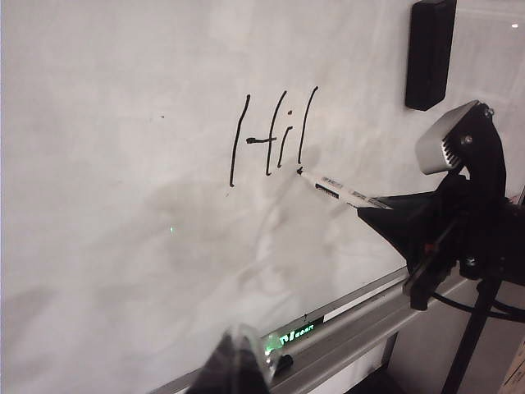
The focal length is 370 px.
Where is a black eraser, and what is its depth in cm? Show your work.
Position in the image: (431, 53)
Edges: (407, 52), (449, 56)
Size in pixels = √((449 - 407)² + (56 - 52)²) = 42 px
True size ≈ 4.8 cm
Distance from the camera = focal length × true size / size in pixels = 370 × 4.8 / 42 = 42.3 cm
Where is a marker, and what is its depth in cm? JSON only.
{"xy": [340, 191], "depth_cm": 36.7}
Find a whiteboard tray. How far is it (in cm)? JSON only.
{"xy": [361, 324], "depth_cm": 59.0}
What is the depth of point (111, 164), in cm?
26.8
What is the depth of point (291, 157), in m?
0.384
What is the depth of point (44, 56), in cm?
21.8
